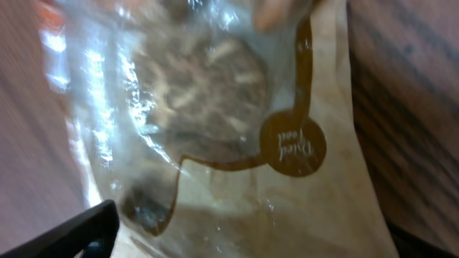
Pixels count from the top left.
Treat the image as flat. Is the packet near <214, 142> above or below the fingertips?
above
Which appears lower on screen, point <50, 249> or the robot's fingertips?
point <50, 249>
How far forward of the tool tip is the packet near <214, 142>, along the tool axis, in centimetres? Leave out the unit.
2.2
